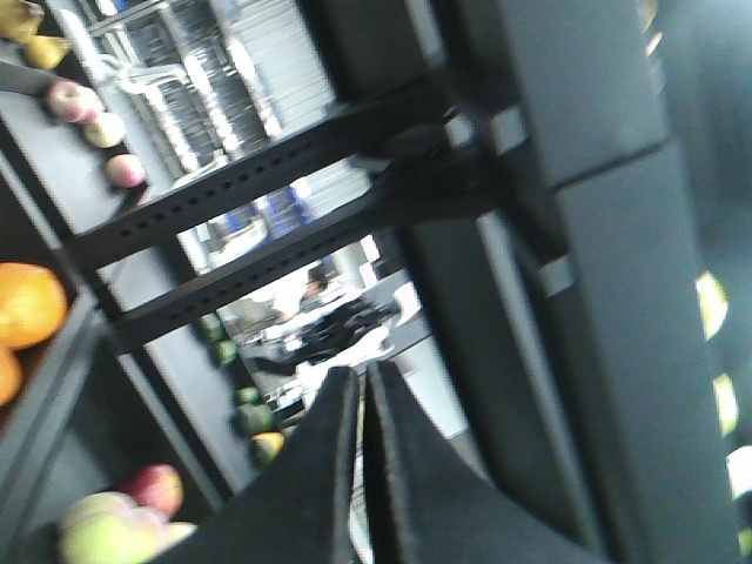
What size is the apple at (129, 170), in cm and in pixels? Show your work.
Actual size ≈ 8.6 cm
Opposite edges: (106, 170), (143, 170)
Size in pixels = 143 − 106 = 37 px
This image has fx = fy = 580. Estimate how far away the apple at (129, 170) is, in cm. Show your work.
Distance = focal length × actual size ÷ size in pixels = 580 × 8.6 ÷ 37 = 134.8 cm
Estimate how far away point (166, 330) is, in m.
0.82
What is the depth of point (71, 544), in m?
0.58
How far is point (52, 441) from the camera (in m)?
0.53
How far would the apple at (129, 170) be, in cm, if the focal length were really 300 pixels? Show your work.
Distance = focal length × actual size ÷ size in pixels = 300 × 8.6 ÷ 37 = 69.7 cm
